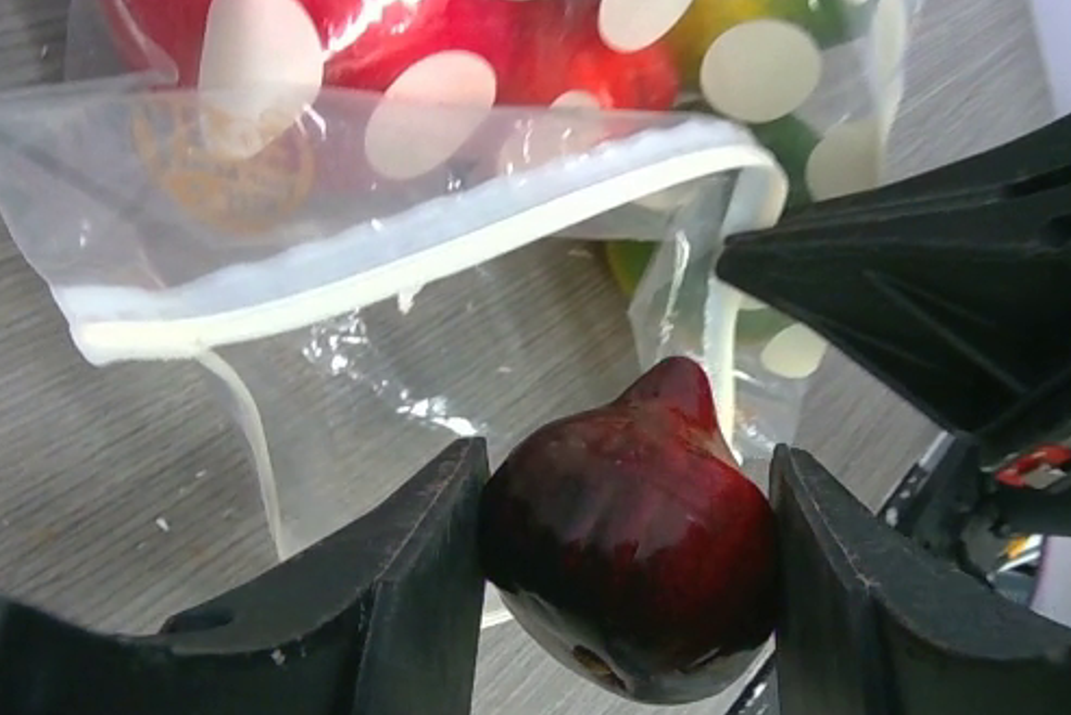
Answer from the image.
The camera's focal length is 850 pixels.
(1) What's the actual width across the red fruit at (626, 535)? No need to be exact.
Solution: 4 cm
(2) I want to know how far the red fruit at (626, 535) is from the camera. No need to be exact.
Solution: 12 cm
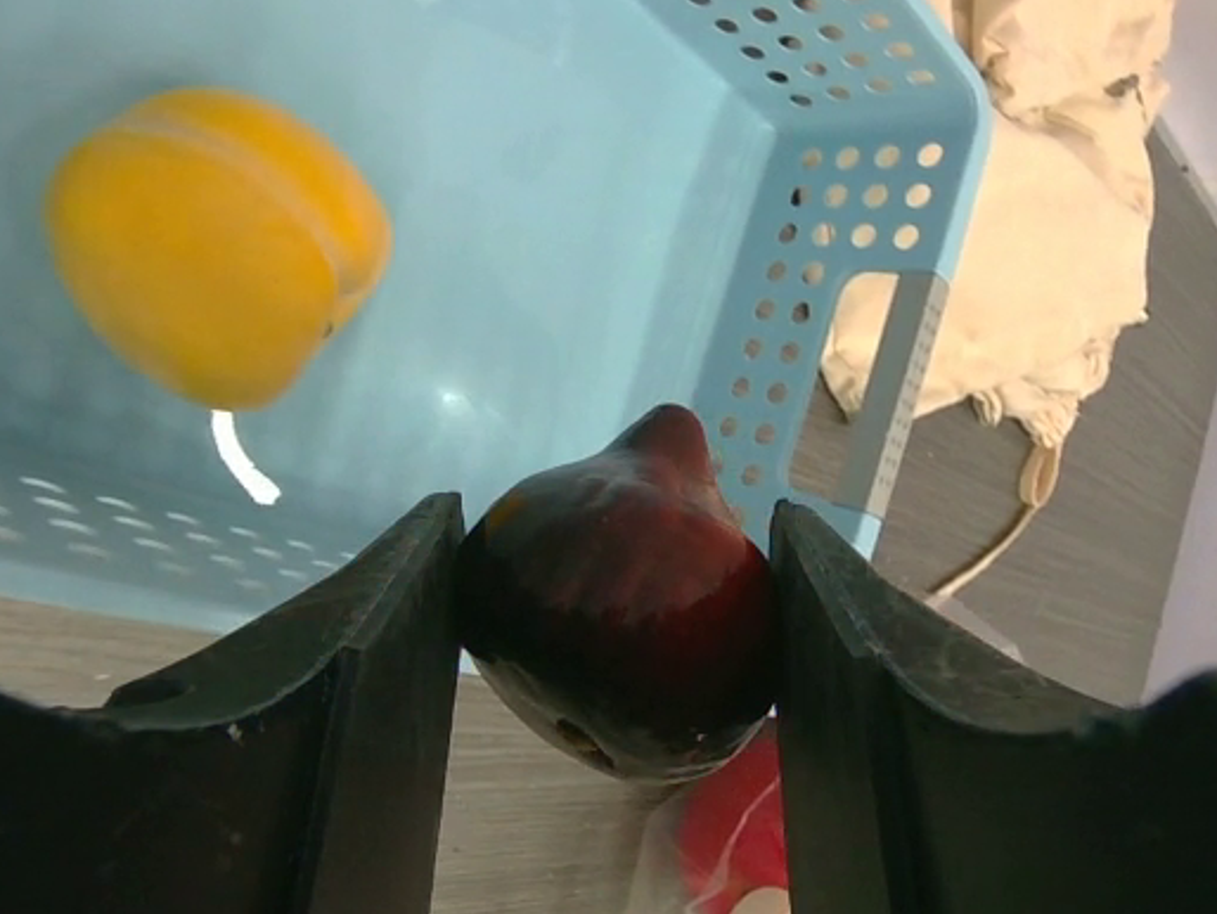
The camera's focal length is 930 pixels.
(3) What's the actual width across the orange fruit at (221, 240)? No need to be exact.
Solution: 6 cm
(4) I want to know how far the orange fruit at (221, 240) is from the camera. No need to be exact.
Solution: 17 cm
